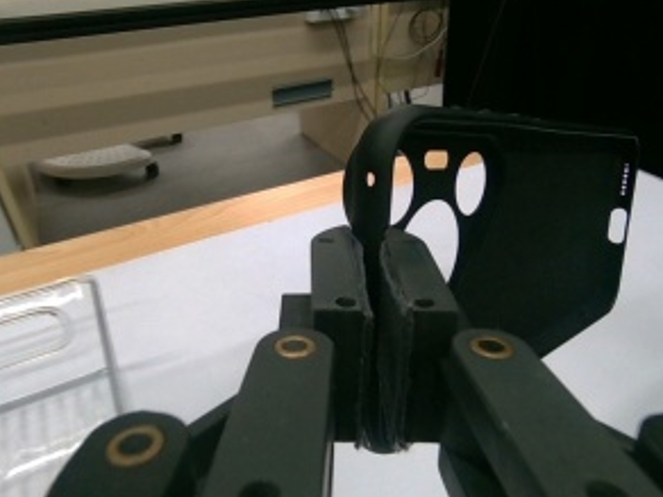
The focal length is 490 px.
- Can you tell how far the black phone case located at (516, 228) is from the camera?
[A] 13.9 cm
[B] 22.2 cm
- [A]
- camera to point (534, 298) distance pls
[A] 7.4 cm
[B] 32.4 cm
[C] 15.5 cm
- [C]
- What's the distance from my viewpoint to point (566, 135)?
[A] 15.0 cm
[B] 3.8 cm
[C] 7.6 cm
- [A]
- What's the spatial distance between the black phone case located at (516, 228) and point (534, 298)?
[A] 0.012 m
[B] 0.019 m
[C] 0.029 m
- [C]
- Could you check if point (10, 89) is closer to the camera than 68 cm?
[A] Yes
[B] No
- [B]
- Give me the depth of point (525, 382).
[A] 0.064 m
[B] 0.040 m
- [A]
